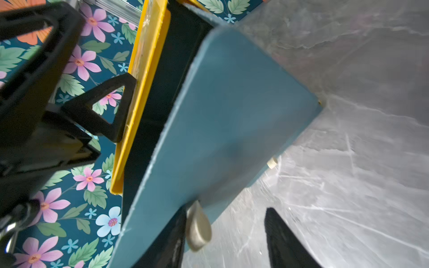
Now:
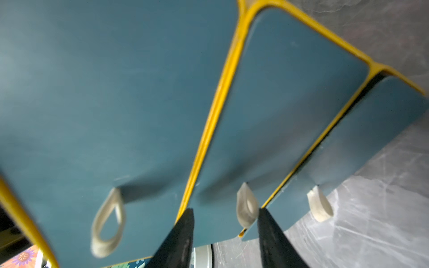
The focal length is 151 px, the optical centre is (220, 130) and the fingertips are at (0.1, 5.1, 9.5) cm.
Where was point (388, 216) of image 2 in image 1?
[302, 164]
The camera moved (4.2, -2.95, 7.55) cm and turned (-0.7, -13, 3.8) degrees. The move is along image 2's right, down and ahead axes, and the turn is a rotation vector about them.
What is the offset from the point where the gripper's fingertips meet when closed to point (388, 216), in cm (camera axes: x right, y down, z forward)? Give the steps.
In image 1: (302, 164)
Lens distortion: small
Corrected for the turn = (302, 164) rotated by (0.7, 13, -3.8) degrees = (356, 160)
Disparity in y = 160 − 216 = -56 px
Pixels from centre = 160 − 130 = 30 px
Depth = (focal length × move down − pixels from centre × move ahead) / disparity = (151 × (-2.95) − 30 × 7.55) / (-56) = (-445.45 − 226.5) / (-56) = -671.95 / (-56) = 12.0 cm
Right of the camera ≈ 13.3 cm
Down from the camera ≈ 6.5 cm
From the fingertips = (right, down, depth) − fingertips = (13.3, 6.5, 12.0) − (0.1, 5.1, 9.5) = (13.2, 1.4, 2.5) cm
If I closed now, would that point be between the fingertips? no
